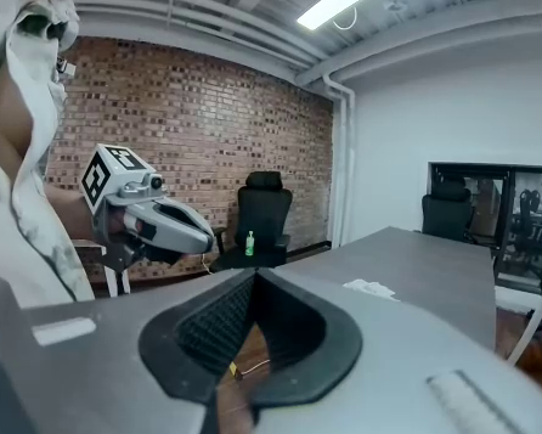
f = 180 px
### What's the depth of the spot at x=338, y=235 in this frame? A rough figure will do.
2.5 m.

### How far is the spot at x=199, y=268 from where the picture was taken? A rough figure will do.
1.8 m.

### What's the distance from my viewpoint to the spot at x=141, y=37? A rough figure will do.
0.9 m.

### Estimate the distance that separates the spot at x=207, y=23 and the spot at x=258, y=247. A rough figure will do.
2.2 m.

